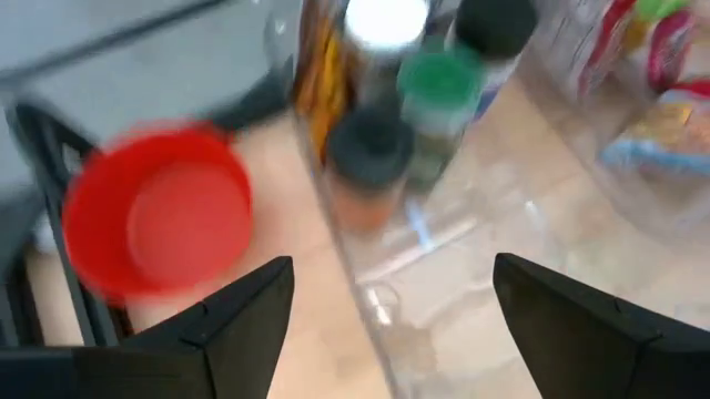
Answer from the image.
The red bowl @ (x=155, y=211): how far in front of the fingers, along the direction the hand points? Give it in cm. 15.8 centimetres
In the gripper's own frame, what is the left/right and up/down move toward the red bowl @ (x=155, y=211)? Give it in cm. left 16.6 centimetres / down 4.4 centimetres
